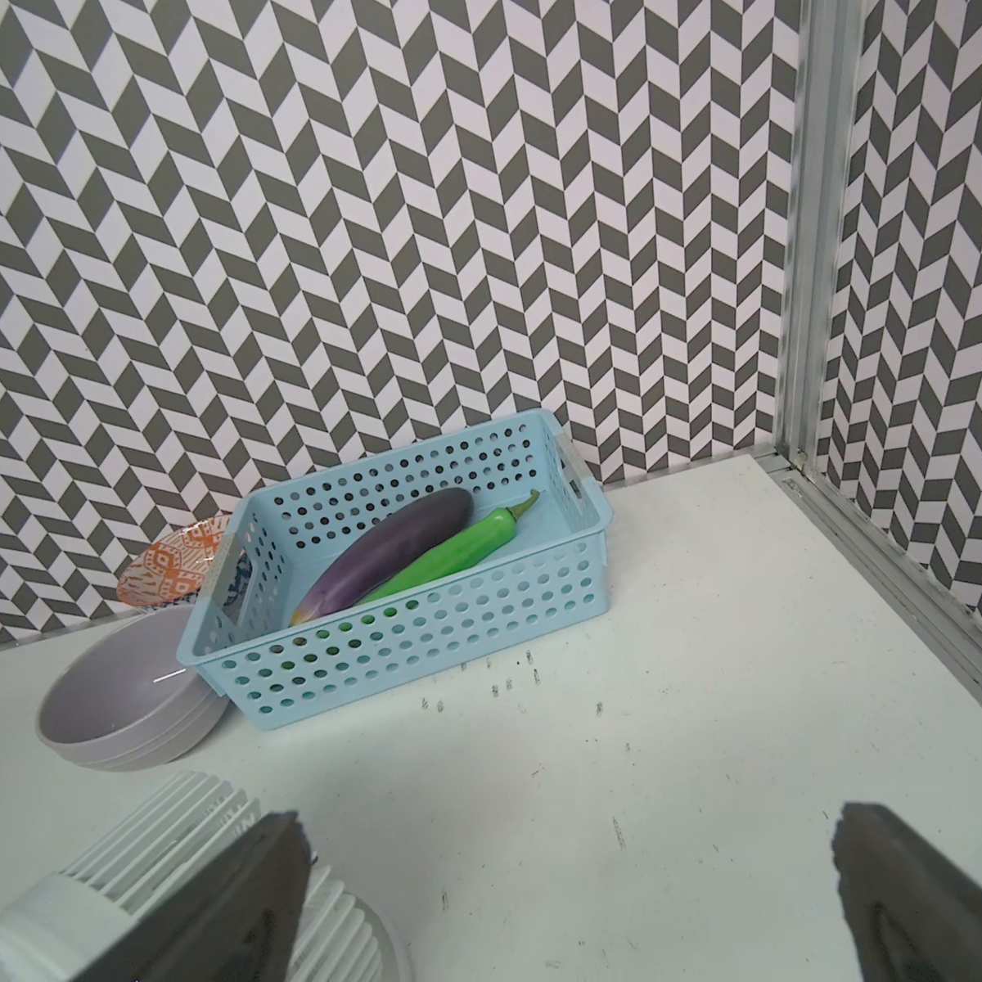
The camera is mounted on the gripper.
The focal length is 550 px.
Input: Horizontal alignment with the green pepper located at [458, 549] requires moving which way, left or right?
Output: Left.
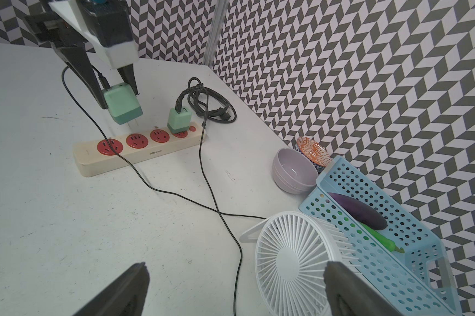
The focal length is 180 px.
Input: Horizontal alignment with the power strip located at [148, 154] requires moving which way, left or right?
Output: Left.
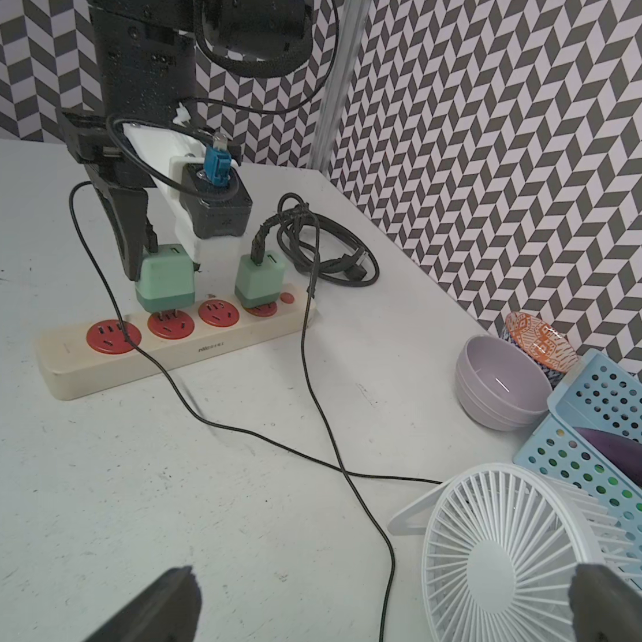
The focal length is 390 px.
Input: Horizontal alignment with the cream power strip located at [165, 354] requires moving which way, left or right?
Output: Left.
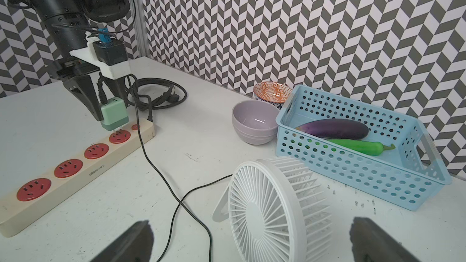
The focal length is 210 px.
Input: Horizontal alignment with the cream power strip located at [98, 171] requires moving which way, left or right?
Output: Left.
